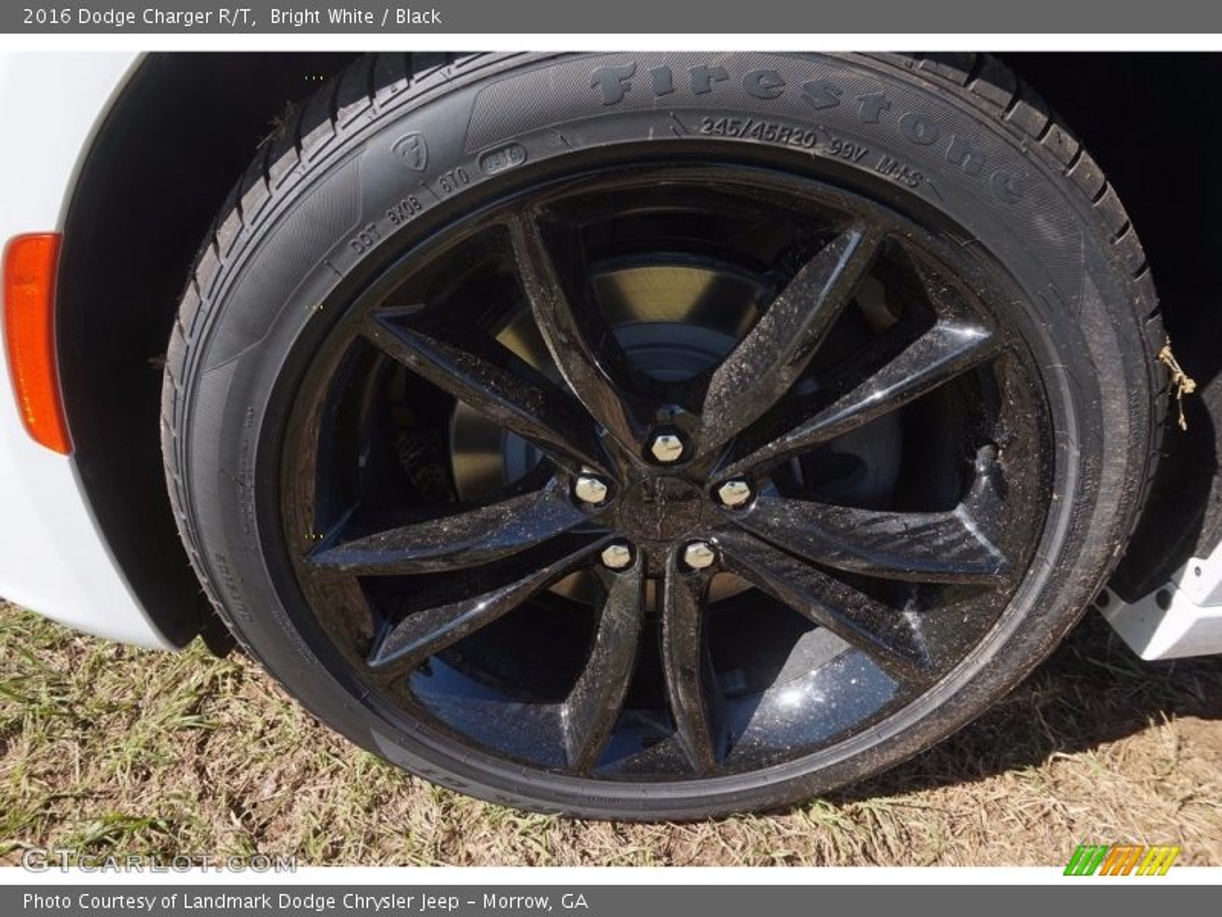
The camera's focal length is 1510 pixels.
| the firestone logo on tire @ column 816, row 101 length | 12 inches |
